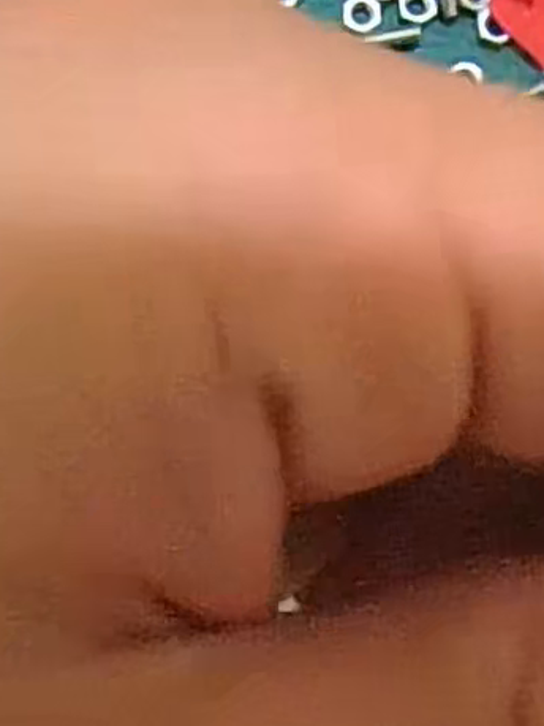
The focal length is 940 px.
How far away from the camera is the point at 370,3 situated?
0.172m

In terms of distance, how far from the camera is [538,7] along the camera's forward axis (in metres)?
0.172

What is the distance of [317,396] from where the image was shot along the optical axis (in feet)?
0.163

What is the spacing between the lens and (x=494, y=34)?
171 millimetres

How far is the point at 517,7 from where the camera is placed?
0.562 ft

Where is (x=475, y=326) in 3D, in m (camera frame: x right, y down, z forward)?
(0.011, -0.002, 0.052)

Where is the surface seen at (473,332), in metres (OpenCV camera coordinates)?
(0.011, -0.002, 0.052)

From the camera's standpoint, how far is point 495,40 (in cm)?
17.1

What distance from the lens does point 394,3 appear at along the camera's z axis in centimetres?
17.2

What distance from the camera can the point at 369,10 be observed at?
0.172 meters

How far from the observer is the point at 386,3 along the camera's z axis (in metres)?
0.172
